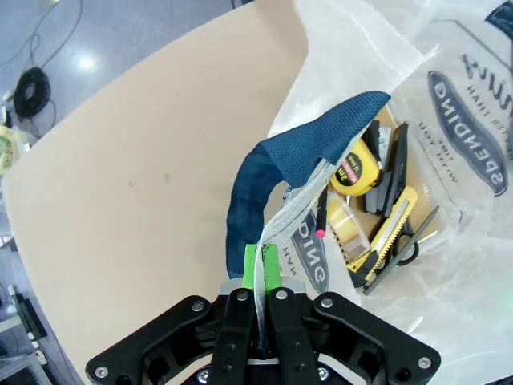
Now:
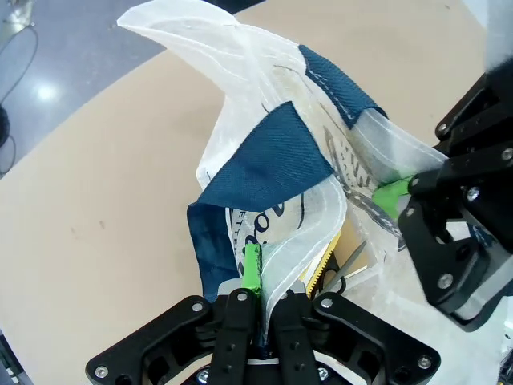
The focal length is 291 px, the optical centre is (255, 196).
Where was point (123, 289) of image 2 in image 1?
[182, 247]
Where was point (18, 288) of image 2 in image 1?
[58, 245]
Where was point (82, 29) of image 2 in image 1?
out of view
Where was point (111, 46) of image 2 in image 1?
[160, 15]
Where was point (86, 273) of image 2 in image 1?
[140, 229]
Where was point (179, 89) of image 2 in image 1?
[257, 43]
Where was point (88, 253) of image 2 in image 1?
[145, 208]
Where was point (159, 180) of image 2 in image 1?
[233, 133]
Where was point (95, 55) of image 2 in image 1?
[143, 23]
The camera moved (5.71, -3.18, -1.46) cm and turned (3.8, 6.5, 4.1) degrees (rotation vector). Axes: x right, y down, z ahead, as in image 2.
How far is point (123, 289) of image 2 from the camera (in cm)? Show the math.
In image 1: (182, 247)
Lens distortion: too large to triangulate
Estimated depth ≈ 38.1 cm
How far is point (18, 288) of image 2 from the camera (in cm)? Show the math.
In image 1: (58, 245)
Lens distortion: too large to triangulate
Estimated depth ≈ 38.3 cm
